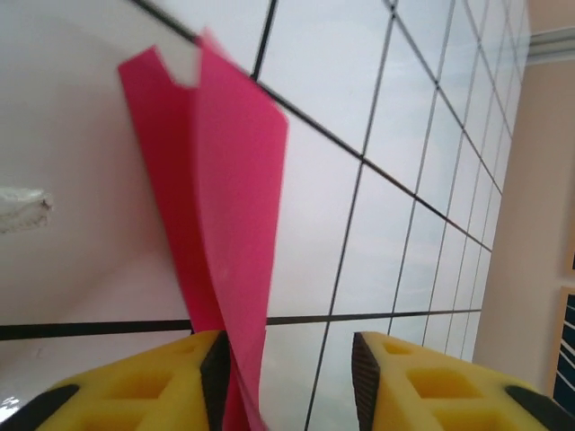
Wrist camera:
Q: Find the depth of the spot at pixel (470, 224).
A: The spot at pixel (470, 224) sits about 46.3 centimeters away.
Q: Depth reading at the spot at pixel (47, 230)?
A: I'd estimate 9.6 centimeters.
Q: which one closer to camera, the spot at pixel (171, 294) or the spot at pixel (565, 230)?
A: The spot at pixel (171, 294) is the nearer one.
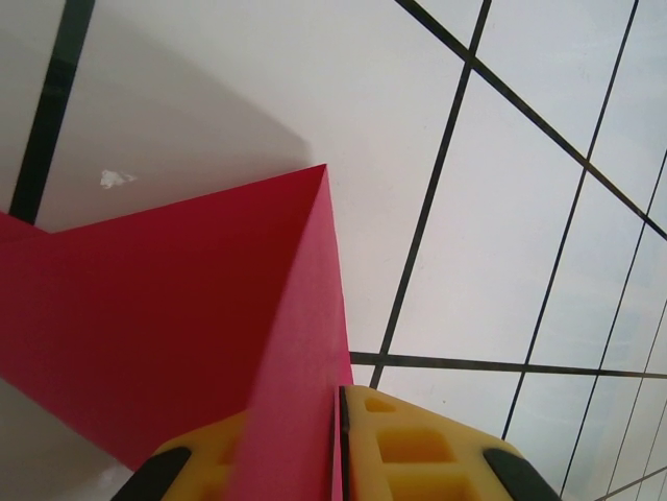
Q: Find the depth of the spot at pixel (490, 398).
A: The spot at pixel (490, 398) sits about 18.1 centimeters away.
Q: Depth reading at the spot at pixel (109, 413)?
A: I'd estimate 8.2 centimeters.
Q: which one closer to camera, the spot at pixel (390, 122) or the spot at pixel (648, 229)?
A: The spot at pixel (390, 122) is the nearer one.
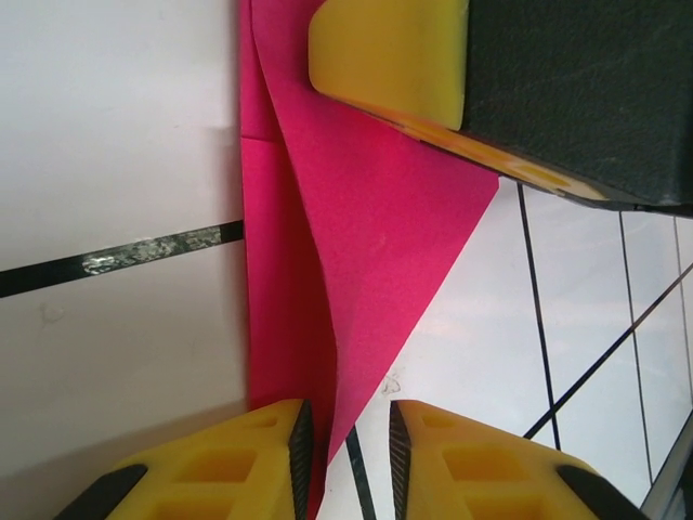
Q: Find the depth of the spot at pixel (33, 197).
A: The spot at pixel (33, 197) sits about 6.8 centimeters away.
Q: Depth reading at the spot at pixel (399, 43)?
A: I'd estimate 7.0 centimeters.
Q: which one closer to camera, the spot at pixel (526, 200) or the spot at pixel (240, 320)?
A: The spot at pixel (240, 320) is the nearer one.
